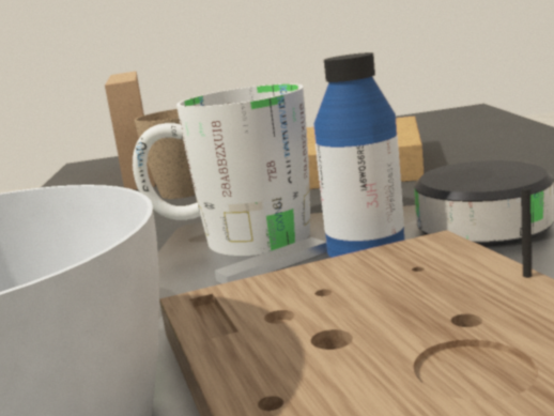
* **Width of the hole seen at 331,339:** 1.8cm
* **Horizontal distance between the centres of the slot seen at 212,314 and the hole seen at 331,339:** 6.6cm
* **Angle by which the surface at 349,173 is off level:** 90°
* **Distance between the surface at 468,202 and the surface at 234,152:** 14.7cm
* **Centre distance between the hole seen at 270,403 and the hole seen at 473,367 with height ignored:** 7.6cm
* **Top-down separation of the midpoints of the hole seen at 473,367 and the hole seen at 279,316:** 9.3cm
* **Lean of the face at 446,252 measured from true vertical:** 90°
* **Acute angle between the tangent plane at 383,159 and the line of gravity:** 0°
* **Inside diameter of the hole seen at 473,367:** 4.3cm
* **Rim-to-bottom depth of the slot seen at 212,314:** 0.5cm
